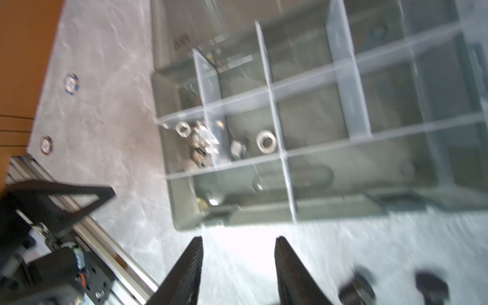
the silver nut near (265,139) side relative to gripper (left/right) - Right
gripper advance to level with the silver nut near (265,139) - 14.3 cm
